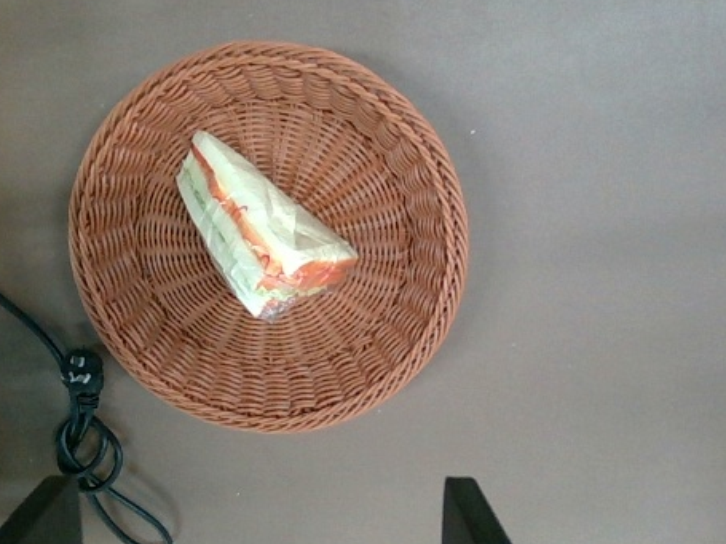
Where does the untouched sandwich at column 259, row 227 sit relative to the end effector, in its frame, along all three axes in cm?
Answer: The fingertips need to go 2.0 centimetres left, 5.2 centimetres up and 24.2 centimetres forward.
